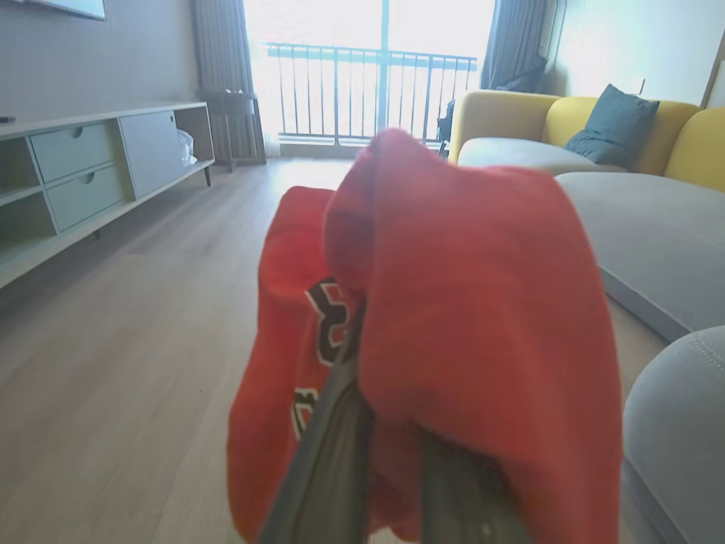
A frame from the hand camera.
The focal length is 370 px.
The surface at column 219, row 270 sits 138 centimetres from the camera.
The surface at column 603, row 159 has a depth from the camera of 155 centimetres.
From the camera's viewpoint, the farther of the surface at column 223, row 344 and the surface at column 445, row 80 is the surface at column 445, row 80.
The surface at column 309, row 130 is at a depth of 340 centimetres.
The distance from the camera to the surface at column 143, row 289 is 126 centimetres.
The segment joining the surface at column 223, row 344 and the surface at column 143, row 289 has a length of 45 centimetres.
